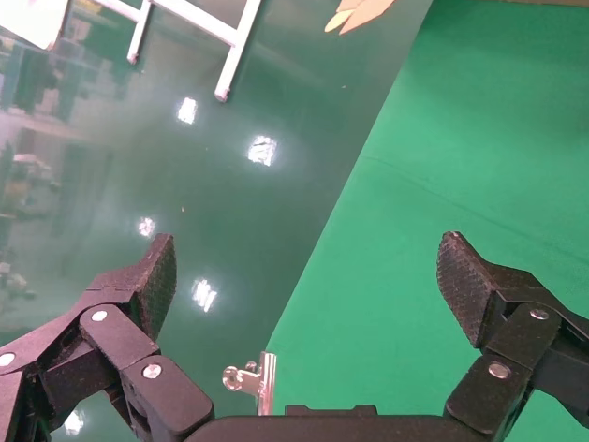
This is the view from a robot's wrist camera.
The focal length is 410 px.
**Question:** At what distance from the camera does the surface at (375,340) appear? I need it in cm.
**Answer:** 35.4 cm

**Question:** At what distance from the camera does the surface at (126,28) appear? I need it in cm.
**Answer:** 211.7 cm

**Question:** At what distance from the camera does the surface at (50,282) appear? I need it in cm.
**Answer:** 234.7 cm

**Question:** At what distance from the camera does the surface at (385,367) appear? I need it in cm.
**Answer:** 34.6 cm

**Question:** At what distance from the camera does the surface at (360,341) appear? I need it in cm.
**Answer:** 36.5 cm

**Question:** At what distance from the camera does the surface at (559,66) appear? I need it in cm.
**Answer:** 27.7 cm

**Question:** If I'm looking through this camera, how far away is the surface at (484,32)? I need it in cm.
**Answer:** 31.2 cm

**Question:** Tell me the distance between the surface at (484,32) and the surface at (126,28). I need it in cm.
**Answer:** 225.4 cm

